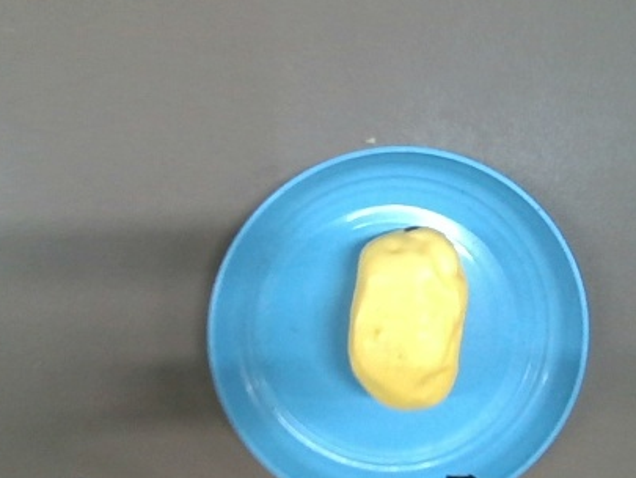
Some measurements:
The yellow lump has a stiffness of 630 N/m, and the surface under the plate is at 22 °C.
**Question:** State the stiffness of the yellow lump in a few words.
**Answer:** 630 N/m

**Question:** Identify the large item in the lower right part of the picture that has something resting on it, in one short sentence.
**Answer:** It is a blue plate.

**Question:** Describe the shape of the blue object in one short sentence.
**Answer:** The blue object is round.

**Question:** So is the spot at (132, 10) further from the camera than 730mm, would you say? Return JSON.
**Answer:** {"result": false}

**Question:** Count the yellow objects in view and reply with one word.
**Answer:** One

